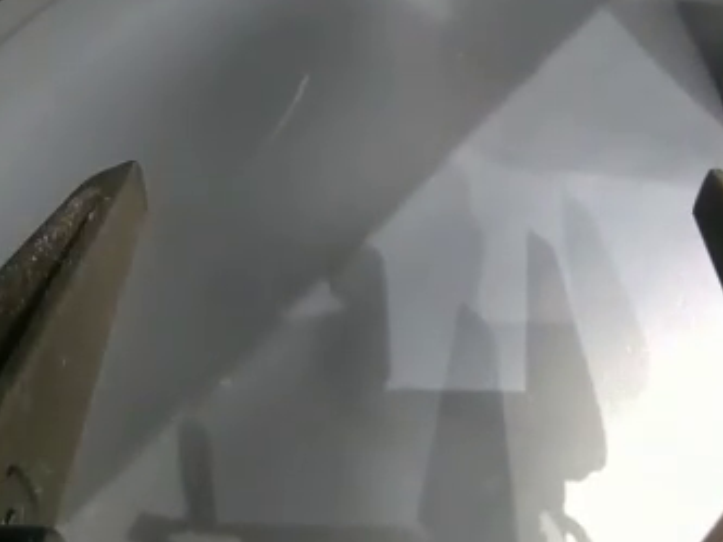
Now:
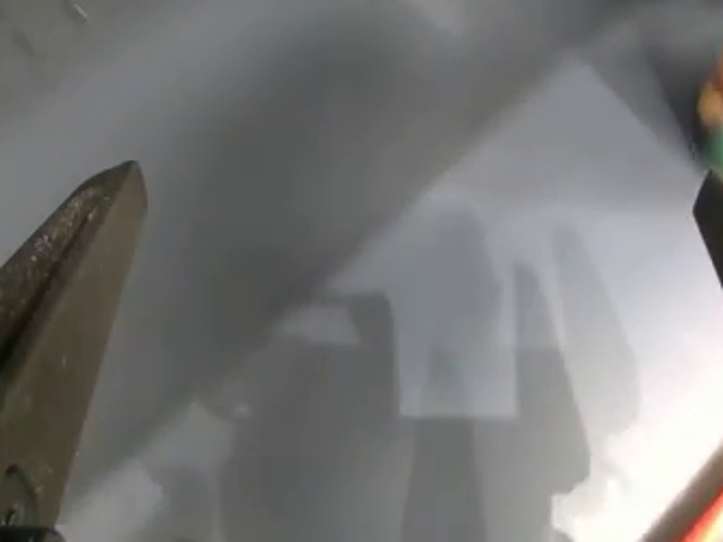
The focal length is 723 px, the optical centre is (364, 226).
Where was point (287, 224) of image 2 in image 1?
[271, 214]
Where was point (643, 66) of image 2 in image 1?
[672, 20]
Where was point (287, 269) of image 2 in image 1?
[272, 267]
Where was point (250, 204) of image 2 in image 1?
[227, 192]
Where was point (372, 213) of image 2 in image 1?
[367, 199]
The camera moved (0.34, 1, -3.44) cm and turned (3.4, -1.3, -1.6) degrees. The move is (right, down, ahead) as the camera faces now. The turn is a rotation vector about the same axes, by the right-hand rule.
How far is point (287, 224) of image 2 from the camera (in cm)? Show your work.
Match in image 1: (271, 214)
Lens distortion: small
Without the rotation = (271, 214) rotated by (-3.4, 1.3, 1.6) degrees = (287, 255)
Shift in y = 255 - 224 = 31 px
Pixels from centre = 255 - 226 = 29 px
Depth = (focal length * move down - pixels from centre * move ahead) / shift = (723 * 1 - 29 * (-3.44)) / 31 = (723 - (-99.76)) / 31 = 822.76 / 31 = 26.5 cm
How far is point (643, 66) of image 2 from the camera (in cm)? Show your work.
Match in image 1: (672, 20)
Lens distortion: small
Without the rotation = (672, 20) rotated by (-3.4, 1.3, 1.6) degrees = (692, 73)
Shift in x = 692 - 643 = 49 px
Pixels from centre = 692 - 364 = 328 px
Depth = (focal length * move right - pixels from centre * move ahead) / shift = (723 * 0.34 - 328 * (-3.44)) / 49 = (245.82 - (-1128.32)) / 49 = 1374.14 / 49 = 28.0 cm
